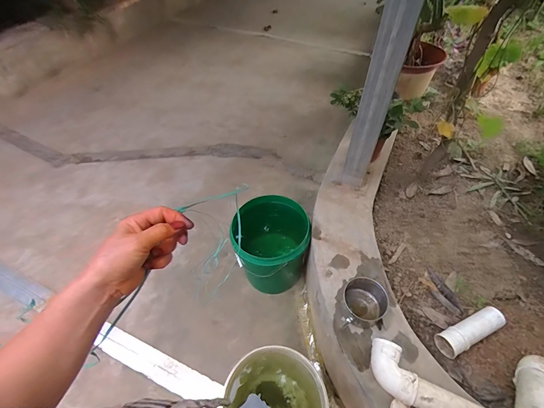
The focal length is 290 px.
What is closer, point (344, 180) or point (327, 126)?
point (344, 180)

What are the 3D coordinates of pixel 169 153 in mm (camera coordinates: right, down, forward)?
(-756, -377, 2158)

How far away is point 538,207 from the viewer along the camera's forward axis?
1.480m

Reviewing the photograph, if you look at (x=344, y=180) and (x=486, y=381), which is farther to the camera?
(x=344, y=180)

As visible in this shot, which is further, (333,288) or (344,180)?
(344,180)

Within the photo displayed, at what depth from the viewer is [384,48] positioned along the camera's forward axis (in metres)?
0.903

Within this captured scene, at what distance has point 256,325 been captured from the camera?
4.370 ft

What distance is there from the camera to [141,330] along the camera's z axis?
4.300 ft

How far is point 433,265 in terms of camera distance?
4.088 ft

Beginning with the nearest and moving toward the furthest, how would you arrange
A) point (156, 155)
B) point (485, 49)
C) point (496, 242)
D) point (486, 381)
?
point (486, 381), point (485, 49), point (496, 242), point (156, 155)

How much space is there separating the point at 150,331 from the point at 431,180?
1.594 meters

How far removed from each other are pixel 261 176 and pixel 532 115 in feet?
6.602

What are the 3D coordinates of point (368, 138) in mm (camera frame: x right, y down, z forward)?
(376, -254, 1140)

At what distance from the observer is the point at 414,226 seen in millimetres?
1385

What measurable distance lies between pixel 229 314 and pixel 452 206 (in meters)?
1.236

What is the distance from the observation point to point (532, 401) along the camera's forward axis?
0.720 metres

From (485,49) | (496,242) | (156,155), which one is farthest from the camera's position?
(156,155)

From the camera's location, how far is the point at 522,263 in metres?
1.297

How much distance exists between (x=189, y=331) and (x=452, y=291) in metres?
1.136

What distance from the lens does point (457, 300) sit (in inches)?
44.93

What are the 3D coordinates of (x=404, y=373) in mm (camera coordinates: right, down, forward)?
(366, 470, 806)

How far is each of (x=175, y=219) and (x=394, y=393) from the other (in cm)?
79.0

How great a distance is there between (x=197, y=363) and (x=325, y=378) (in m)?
0.551
